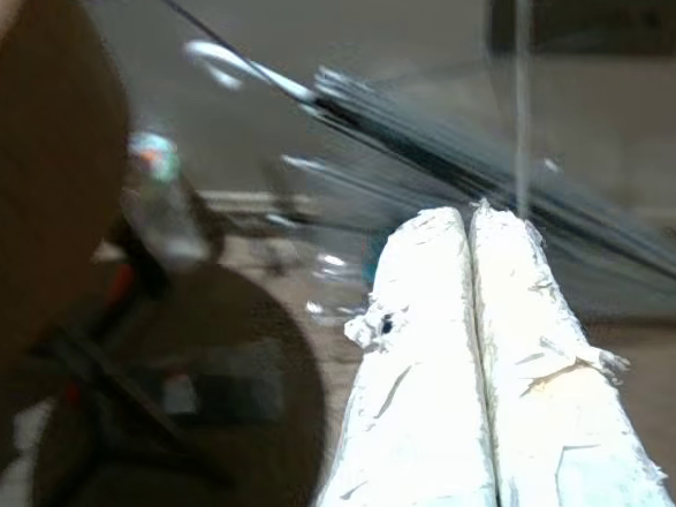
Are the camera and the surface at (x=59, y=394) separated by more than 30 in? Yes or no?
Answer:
yes
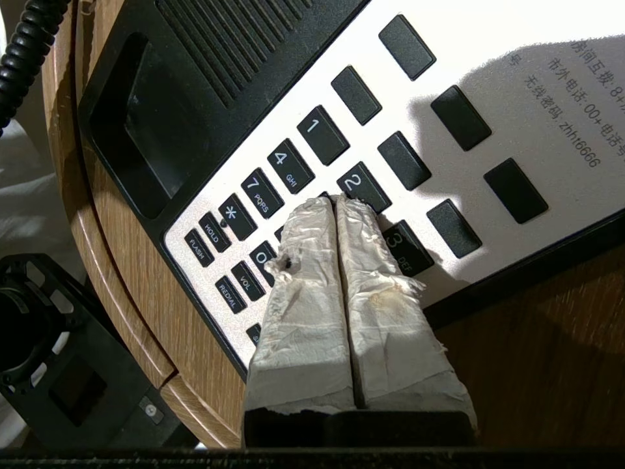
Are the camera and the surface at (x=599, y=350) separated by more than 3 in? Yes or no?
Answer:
yes
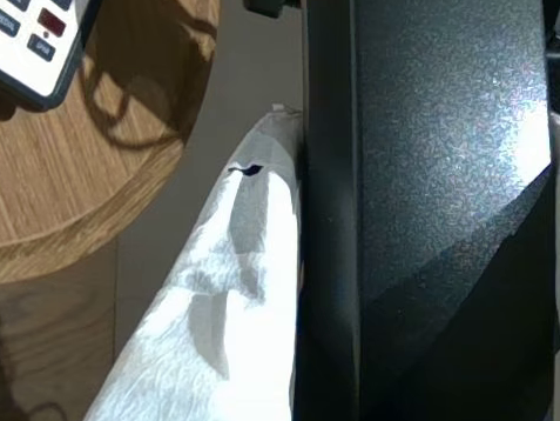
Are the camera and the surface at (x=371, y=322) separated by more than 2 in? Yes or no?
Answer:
yes
